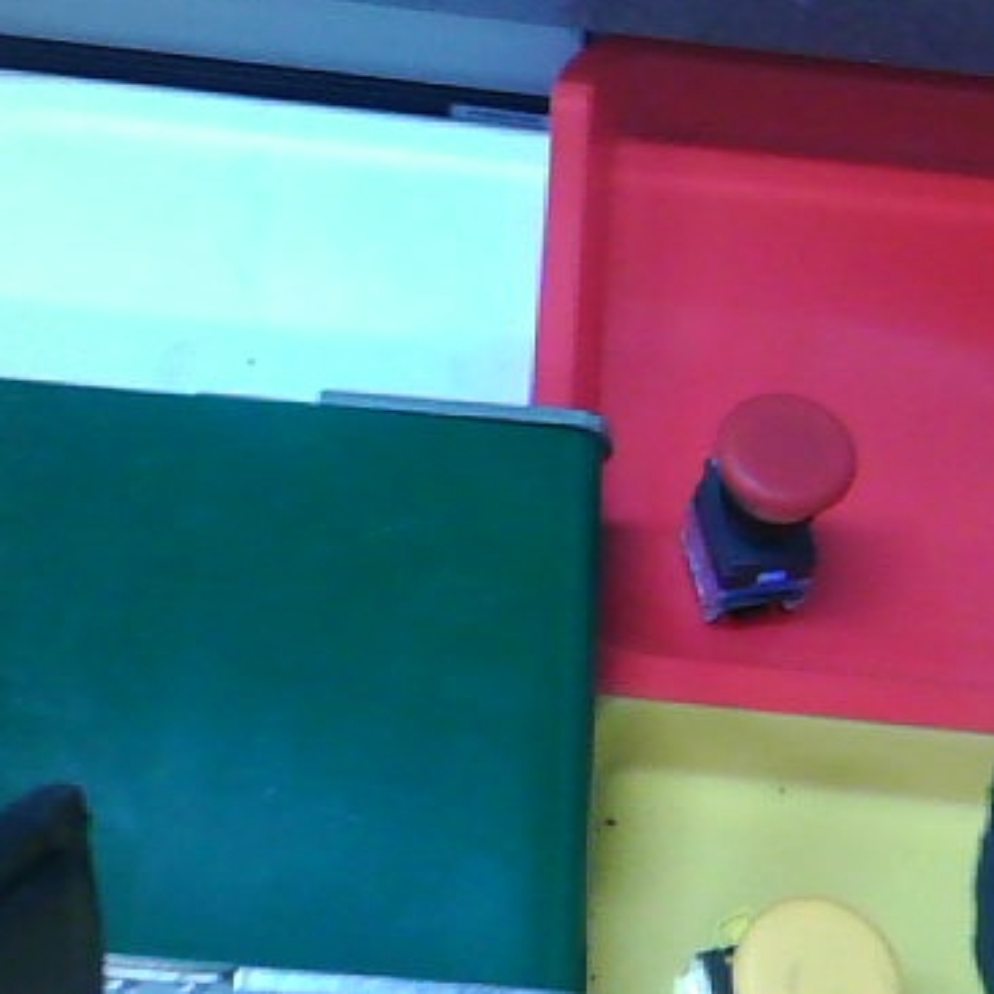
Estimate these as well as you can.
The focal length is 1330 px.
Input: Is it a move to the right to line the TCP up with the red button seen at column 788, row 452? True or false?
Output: true
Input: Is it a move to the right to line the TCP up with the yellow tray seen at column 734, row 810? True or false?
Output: true
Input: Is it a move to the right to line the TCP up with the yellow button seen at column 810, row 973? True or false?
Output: true
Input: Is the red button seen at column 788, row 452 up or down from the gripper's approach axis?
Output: down
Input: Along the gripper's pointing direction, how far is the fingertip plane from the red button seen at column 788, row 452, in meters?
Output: about 0.240 meters
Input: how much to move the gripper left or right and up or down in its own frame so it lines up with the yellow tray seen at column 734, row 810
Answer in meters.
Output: right: 0.053 meters, down: 0.145 meters
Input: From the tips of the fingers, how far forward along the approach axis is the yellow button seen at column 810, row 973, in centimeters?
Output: about 14.4 centimeters
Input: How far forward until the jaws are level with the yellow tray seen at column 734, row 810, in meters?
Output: about 0.235 meters
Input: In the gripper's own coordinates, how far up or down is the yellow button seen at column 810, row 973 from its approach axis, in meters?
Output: down: 0.128 meters
